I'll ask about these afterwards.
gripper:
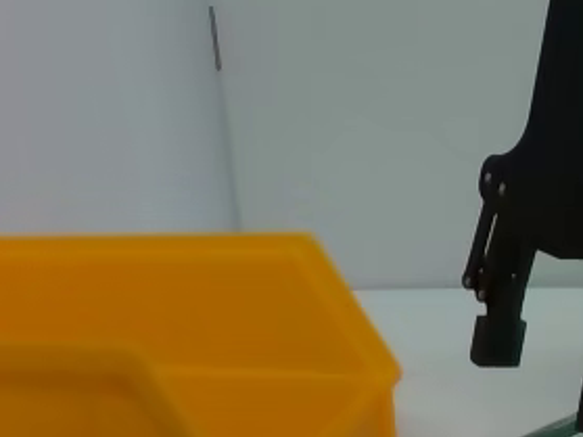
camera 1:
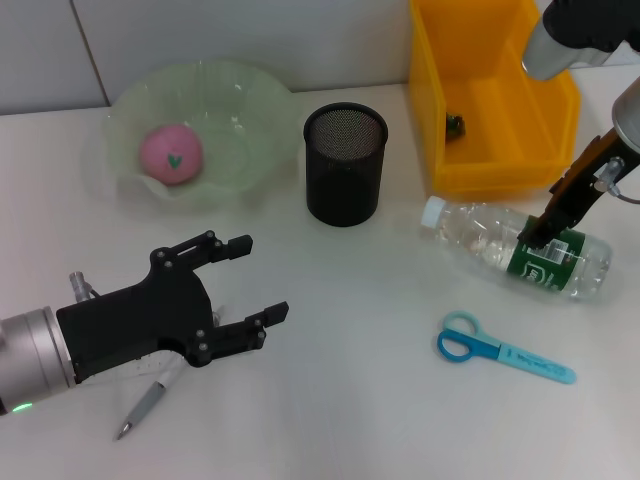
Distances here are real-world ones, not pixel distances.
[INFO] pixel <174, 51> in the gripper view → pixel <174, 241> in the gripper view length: 282 mm
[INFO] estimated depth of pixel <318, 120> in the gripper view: 857 mm
